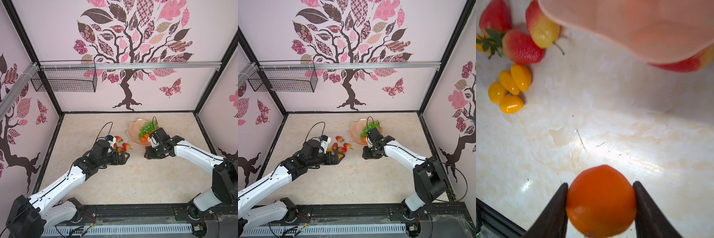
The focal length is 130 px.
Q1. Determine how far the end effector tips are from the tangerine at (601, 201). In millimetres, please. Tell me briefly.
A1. Approximately 24 mm.

